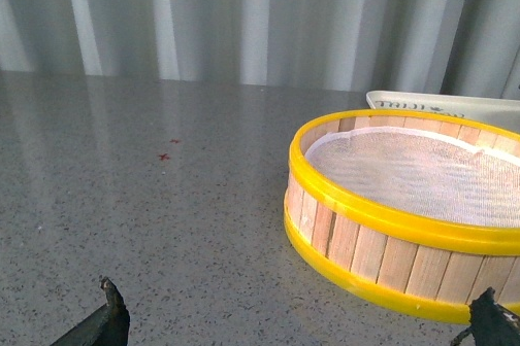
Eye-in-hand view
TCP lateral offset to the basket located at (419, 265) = Right 0.082 m
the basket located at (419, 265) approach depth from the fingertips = 0.113 m
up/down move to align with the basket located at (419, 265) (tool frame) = Down 0.066 m
